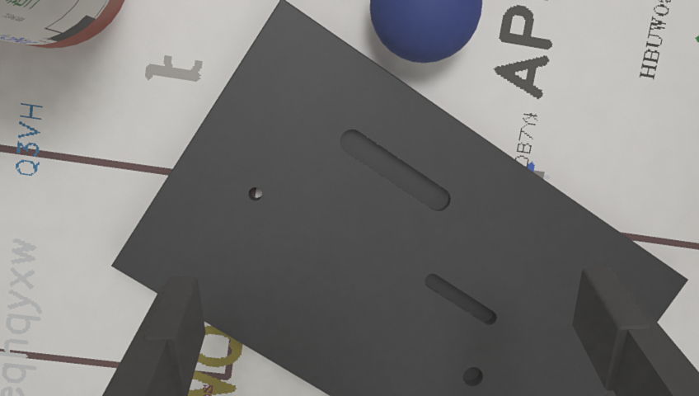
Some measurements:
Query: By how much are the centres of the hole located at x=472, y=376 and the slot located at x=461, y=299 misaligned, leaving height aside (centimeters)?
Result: 3.2
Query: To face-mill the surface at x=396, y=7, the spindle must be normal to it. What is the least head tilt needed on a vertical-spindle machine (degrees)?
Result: 41
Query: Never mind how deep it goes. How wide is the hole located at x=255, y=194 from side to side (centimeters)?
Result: 0.5
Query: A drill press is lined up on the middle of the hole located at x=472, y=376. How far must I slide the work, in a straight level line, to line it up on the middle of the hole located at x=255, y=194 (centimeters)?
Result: 10.9
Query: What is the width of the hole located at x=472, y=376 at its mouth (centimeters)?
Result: 0.8
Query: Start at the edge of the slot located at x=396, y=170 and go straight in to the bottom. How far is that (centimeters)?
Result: 0.4
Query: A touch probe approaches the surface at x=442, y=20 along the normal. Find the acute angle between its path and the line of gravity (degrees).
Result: 23
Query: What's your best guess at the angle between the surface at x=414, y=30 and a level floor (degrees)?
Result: 37
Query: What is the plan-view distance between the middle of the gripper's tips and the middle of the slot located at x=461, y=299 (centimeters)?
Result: 4.8
